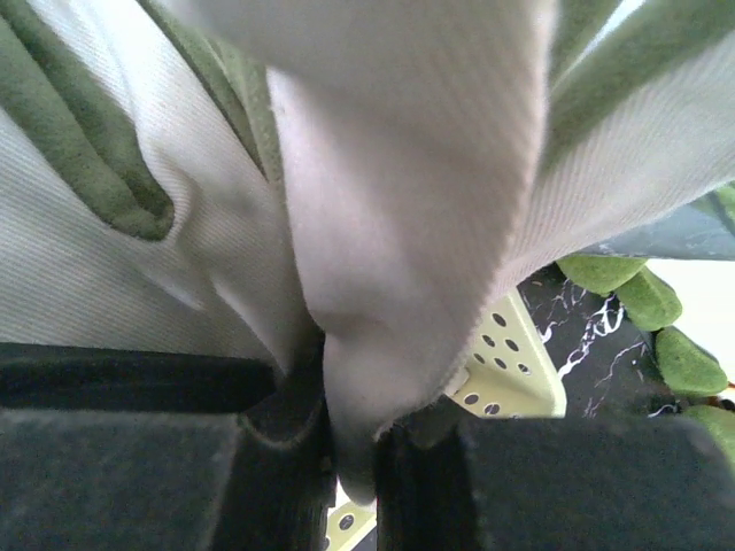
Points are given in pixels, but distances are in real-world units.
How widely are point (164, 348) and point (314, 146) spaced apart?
0.171 feet

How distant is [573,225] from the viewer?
0.260ft

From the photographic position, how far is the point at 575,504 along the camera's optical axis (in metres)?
0.03

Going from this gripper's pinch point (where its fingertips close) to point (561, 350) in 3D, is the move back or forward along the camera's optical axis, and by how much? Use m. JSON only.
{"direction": "forward", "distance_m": 0.175}

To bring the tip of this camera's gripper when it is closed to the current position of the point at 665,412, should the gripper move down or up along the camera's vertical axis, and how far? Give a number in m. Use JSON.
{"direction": "down", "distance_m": 0.095}

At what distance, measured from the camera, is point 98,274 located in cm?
7.8

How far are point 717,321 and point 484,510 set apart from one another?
412 mm

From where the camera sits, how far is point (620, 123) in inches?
2.66

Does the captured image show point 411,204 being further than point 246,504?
Yes

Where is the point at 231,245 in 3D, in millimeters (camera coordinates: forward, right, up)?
(86, -26, 7)

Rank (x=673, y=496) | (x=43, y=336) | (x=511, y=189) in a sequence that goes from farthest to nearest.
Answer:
(x=43, y=336)
(x=511, y=189)
(x=673, y=496)

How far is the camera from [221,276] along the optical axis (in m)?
0.09

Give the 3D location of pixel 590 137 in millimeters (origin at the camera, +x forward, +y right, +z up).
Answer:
(68, 34, 22)

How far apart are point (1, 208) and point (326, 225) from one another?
2.02 inches

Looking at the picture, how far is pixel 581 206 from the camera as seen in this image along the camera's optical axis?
76 mm

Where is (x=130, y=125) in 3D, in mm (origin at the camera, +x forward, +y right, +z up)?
(78, -42, 27)

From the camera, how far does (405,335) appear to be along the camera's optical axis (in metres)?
0.07

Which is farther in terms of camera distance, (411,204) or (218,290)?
(218,290)

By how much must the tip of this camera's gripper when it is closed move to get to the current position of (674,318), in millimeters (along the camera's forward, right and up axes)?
(192, 237, -10)

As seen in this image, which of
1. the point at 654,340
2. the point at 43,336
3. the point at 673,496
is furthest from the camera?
the point at 654,340

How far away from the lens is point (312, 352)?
106 mm

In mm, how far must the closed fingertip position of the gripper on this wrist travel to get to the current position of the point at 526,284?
194

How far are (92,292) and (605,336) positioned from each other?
1.170ft

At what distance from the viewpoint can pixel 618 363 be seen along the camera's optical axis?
13.95 inches

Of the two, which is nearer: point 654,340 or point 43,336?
point 43,336

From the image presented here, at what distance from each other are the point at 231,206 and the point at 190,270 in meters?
0.01

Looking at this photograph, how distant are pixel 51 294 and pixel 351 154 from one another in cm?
5.6
